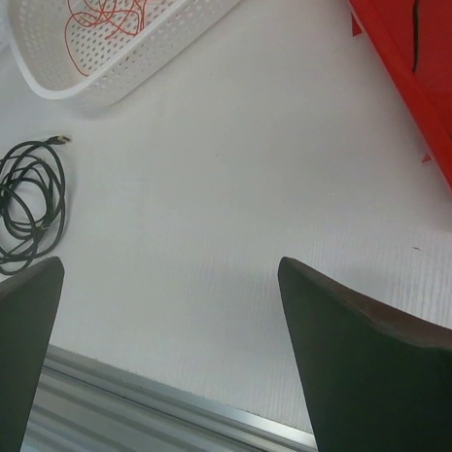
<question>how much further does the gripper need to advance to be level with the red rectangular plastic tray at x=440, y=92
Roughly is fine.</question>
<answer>about 22 cm</answer>
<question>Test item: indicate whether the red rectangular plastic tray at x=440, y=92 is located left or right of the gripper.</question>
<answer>right</answer>
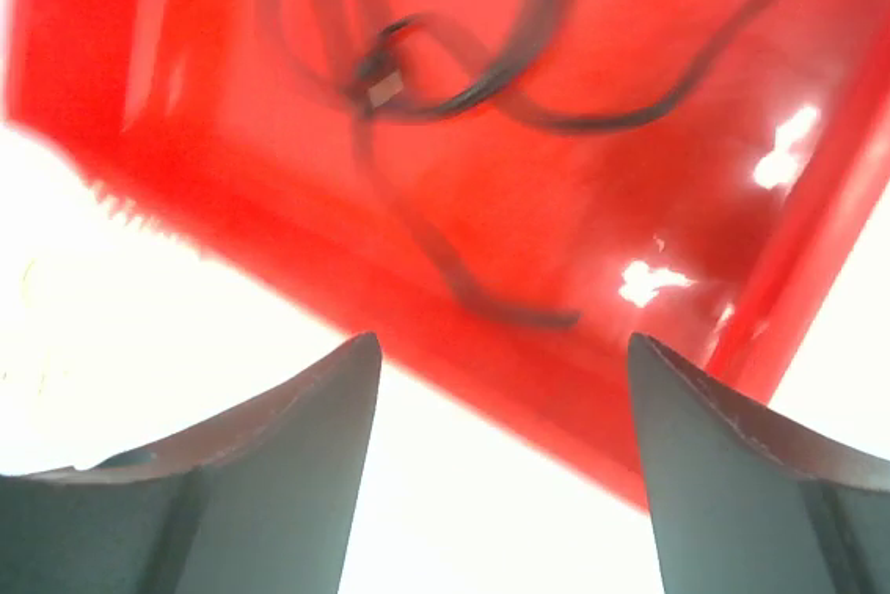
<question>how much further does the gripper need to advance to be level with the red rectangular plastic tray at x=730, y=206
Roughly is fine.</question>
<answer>about 13 cm</answer>
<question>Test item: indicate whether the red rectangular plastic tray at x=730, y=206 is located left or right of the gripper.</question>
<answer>right</answer>
